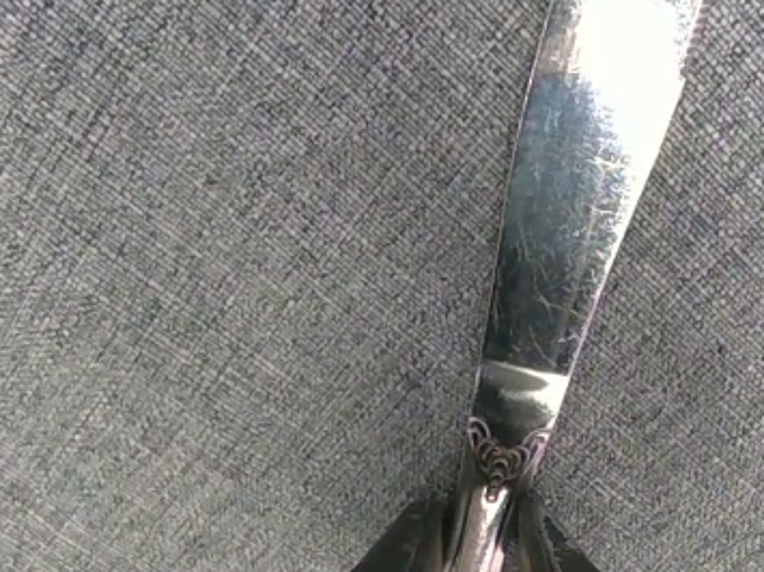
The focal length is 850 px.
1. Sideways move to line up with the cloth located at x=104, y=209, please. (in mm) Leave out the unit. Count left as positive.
+54
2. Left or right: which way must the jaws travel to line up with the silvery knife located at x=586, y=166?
right
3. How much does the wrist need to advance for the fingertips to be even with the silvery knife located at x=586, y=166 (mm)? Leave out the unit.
21
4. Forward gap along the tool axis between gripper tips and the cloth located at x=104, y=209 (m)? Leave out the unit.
0.018
